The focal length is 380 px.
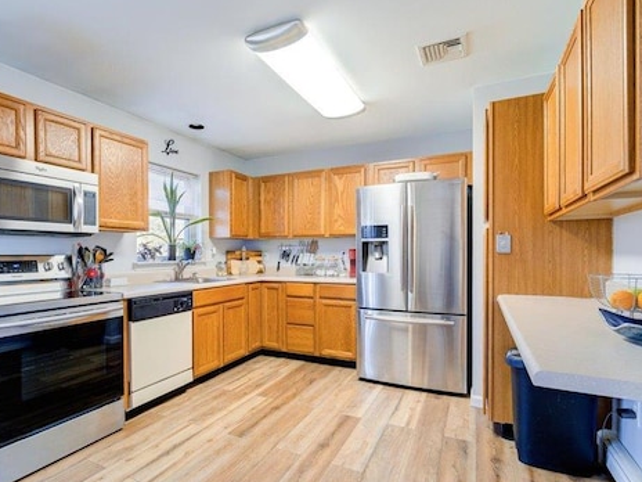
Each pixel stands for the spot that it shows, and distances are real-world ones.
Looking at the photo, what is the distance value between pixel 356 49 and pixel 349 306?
7.57ft

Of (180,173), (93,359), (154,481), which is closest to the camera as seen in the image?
(154,481)

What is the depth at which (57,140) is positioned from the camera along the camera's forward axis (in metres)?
2.40

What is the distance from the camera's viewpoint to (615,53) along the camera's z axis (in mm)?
1221

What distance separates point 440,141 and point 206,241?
283cm

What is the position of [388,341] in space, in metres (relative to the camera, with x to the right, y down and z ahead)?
(0.57, 0.88, 3.31)

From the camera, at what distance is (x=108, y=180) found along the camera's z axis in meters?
2.75

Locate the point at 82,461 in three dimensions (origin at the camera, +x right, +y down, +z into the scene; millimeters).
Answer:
(-1348, 1244, 1952)

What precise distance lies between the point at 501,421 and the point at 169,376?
2.35 metres

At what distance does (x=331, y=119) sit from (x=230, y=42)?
151 centimetres

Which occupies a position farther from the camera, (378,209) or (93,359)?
(378,209)

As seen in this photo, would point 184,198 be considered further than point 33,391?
Yes

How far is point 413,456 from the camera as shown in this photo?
2145mm

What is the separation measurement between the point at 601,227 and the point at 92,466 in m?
3.17

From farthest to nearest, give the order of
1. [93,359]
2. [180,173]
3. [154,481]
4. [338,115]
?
[180,173] > [338,115] > [93,359] > [154,481]

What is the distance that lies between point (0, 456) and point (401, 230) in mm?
3014

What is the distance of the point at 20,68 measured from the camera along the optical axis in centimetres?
242

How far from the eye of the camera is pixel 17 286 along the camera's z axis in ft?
7.40

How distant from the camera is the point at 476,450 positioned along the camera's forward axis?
223 centimetres

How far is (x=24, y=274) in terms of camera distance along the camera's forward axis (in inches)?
90.4

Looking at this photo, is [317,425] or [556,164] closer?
[556,164]

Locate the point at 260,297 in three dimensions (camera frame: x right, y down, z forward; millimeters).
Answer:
(-688, 631, 4123)

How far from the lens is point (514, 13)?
2.16 metres
